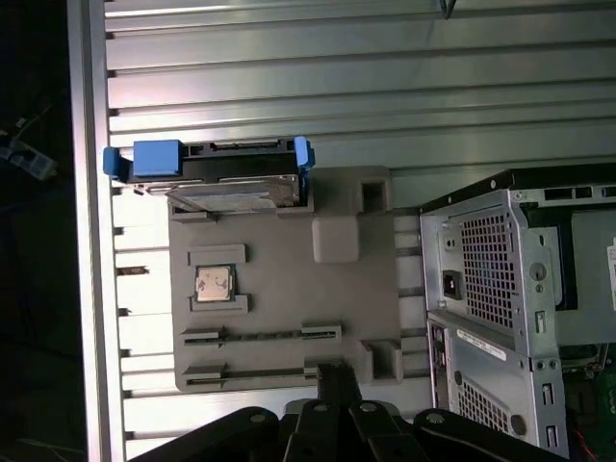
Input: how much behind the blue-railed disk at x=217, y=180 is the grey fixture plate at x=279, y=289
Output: 5.7 in.
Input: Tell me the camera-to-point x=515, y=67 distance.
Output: 15.2 in.
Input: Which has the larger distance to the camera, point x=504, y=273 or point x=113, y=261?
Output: Point x=113, y=261.
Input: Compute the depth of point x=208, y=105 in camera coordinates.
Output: 15.0 in.
